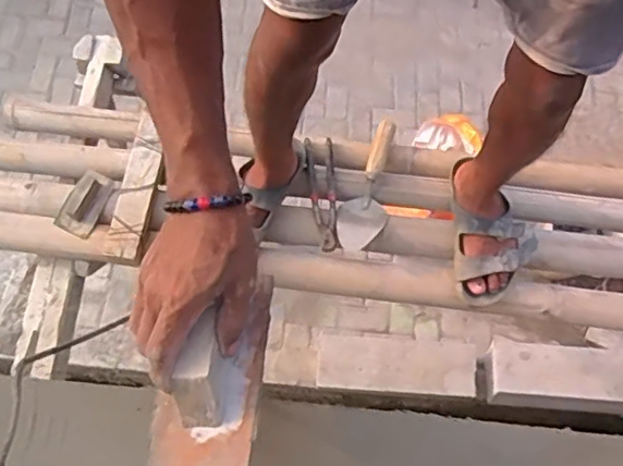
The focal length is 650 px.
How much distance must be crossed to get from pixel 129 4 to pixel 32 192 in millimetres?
798

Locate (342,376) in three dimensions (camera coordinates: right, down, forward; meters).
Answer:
(0.108, 0.497, 2.264)

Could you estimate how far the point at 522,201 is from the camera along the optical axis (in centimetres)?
115.8

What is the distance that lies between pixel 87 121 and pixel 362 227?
1.810 feet

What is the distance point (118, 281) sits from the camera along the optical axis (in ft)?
8.530

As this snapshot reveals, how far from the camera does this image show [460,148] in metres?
2.381

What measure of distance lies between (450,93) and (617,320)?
1.906m

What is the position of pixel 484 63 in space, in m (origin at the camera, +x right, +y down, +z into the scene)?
(0.734, -0.720, 2.776)

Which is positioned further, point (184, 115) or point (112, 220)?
point (112, 220)

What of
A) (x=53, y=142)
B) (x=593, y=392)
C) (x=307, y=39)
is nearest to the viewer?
(x=307, y=39)

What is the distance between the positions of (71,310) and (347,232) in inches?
19.72

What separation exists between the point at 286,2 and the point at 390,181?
52.7 centimetres

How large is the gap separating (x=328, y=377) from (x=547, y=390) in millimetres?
759

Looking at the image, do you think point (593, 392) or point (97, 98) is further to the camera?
point (593, 392)

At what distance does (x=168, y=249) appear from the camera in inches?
18.14

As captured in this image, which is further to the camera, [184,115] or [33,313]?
[33,313]

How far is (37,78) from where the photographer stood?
2597mm

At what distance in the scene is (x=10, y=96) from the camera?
260.0cm

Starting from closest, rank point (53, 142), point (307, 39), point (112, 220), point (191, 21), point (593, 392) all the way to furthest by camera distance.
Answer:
point (191, 21)
point (307, 39)
point (112, 220)
point (53, 142)
point (593, 392)

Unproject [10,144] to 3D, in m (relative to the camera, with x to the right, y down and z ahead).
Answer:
(-0.545, -0.161, 1.181)

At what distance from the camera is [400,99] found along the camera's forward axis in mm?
2866

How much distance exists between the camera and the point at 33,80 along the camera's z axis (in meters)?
2.583

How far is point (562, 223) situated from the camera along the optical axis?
115.4 centimetres
